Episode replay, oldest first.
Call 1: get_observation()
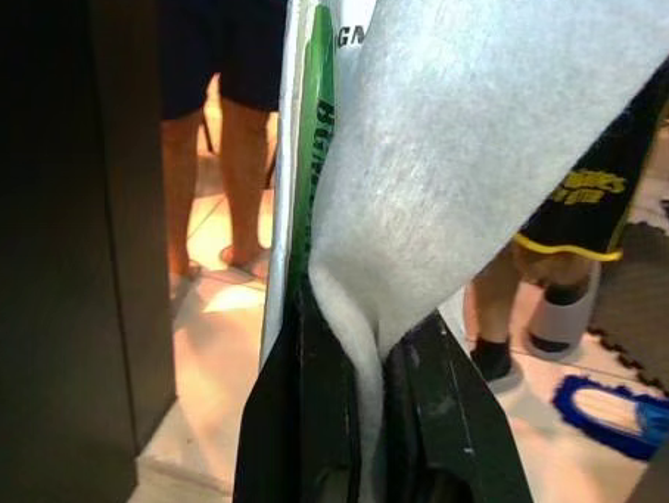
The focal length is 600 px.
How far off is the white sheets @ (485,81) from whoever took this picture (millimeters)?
61 millimetres
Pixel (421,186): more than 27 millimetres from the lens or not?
yes
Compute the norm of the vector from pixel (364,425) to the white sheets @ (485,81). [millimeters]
43 millimetres
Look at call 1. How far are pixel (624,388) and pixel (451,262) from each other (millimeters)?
1363 millimetres
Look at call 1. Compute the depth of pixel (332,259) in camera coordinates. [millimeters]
72 millimetres
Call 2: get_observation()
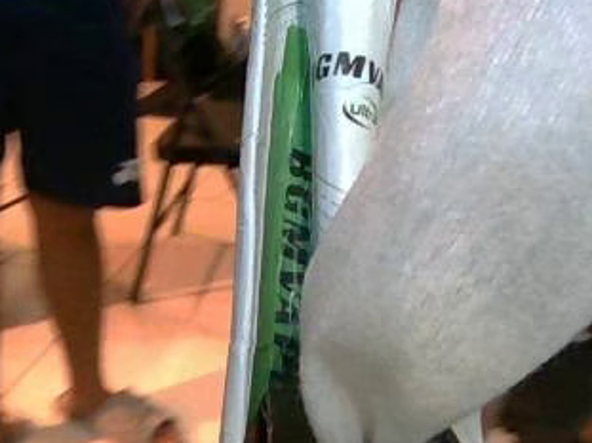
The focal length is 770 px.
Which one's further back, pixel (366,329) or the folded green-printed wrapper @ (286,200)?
the folded green-printed wrapper @ (286,200)
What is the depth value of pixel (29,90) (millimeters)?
954 millimetres
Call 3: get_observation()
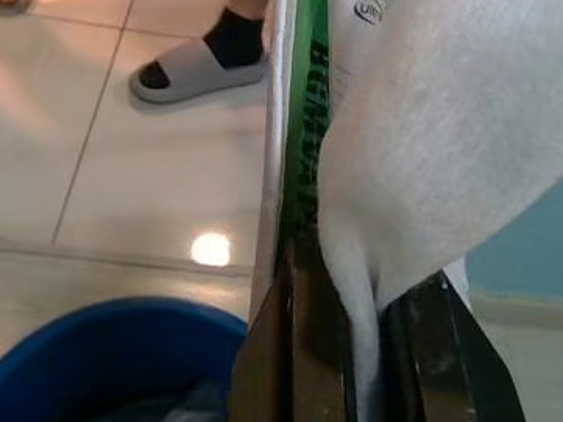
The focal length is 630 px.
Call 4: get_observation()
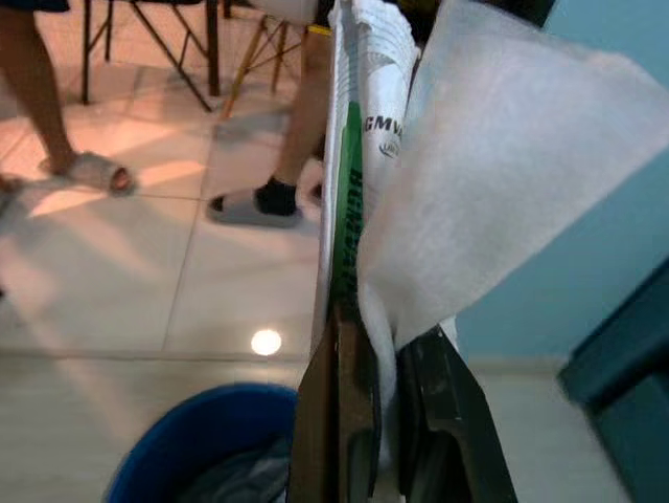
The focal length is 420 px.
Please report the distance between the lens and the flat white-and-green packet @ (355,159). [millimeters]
116 millimetres
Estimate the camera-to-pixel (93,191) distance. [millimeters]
1128 millimetres
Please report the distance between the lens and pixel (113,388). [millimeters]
818 millimetres
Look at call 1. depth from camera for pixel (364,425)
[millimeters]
76 millimetres
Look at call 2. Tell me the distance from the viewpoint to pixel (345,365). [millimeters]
72 millimetres
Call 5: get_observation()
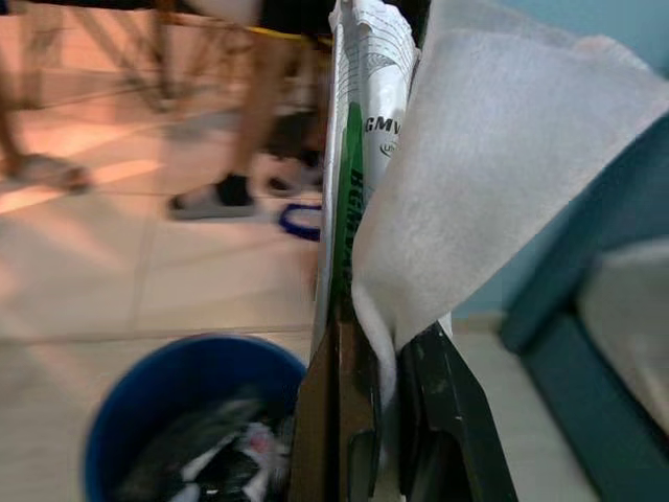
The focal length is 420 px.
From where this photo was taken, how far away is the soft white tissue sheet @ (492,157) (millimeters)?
60 millimetres
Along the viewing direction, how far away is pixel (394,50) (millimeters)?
128 millimetres
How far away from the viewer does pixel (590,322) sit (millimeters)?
866 millimetres
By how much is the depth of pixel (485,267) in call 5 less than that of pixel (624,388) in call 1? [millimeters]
1213 millimetres
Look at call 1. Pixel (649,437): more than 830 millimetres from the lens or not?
yes
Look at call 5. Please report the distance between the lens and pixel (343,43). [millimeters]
143 millimetres
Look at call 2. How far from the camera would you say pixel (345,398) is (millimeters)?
74 millimetres
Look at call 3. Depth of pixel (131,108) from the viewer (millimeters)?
1057 millimetres
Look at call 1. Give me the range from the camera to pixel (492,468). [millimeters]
69 millimetres
